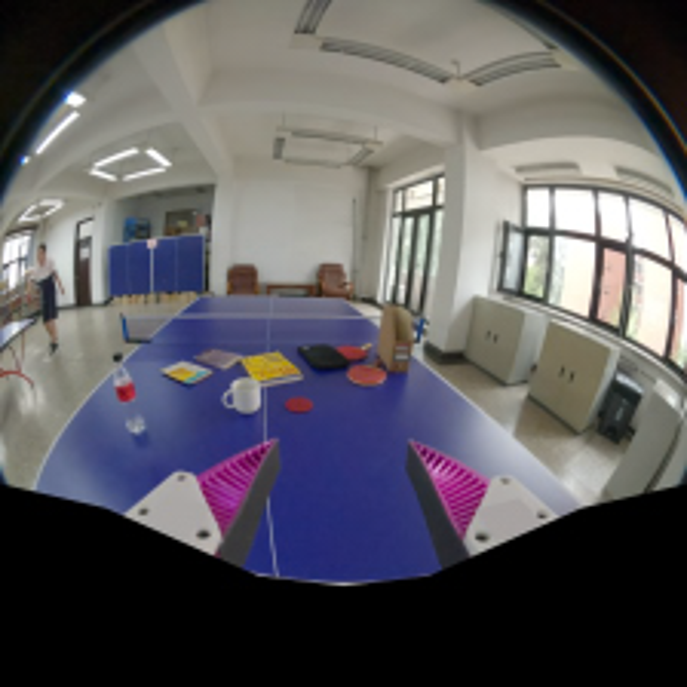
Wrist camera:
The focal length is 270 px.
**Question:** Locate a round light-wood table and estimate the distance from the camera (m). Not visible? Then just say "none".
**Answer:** none

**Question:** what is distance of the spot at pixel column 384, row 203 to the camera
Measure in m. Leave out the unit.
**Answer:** 5.86

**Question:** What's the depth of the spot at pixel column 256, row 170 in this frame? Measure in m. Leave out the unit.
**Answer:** 5.24

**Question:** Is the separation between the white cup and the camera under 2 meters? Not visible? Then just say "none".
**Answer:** yes

